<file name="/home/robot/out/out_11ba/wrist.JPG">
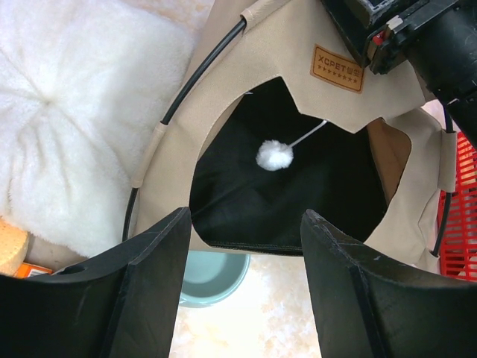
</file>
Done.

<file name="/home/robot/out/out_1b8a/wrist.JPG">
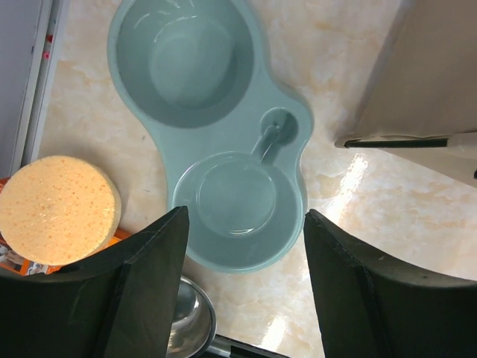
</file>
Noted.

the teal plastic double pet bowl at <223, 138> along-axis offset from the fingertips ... 120 mm
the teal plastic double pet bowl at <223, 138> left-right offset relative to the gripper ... 19 mm to the left
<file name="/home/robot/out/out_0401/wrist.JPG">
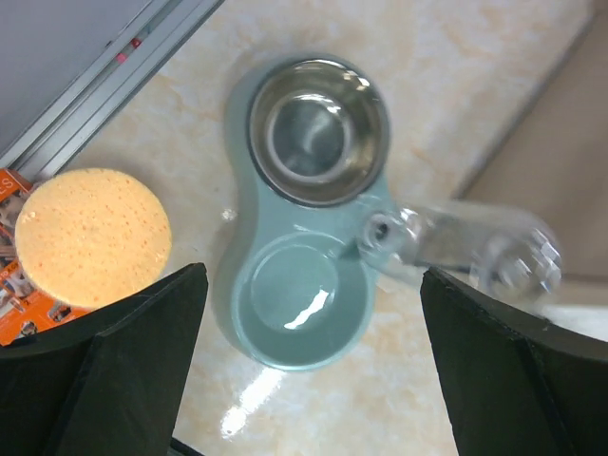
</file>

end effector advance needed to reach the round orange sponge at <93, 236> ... 91 mm
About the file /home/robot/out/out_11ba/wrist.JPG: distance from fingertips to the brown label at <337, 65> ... 206 mm
